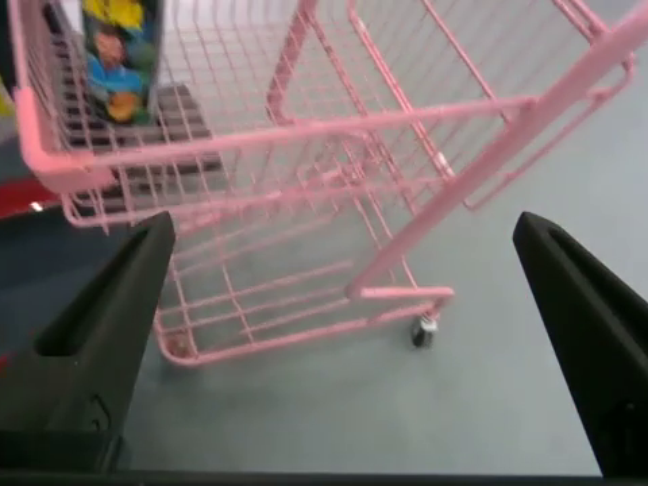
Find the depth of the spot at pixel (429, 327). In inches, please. About 38.2 inches from the camera.
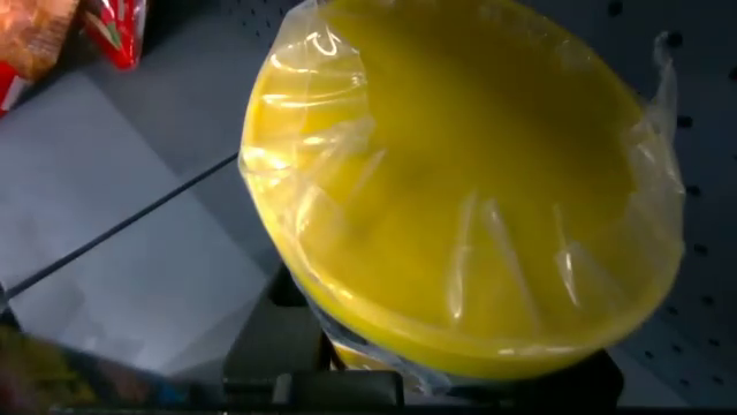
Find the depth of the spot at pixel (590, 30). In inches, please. About 6.7 inches from the camera.
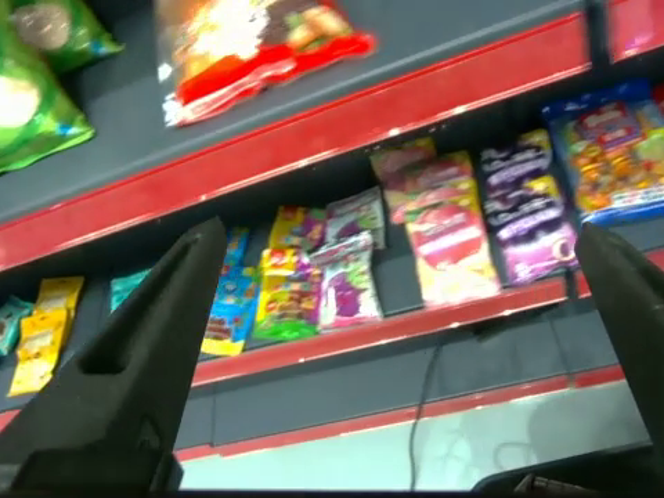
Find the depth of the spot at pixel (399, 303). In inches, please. About 27.6 inches from the camera.
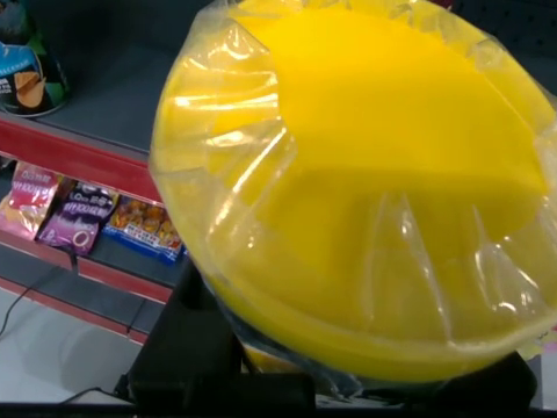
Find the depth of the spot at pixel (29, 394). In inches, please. About 41.7 inches from the camera.
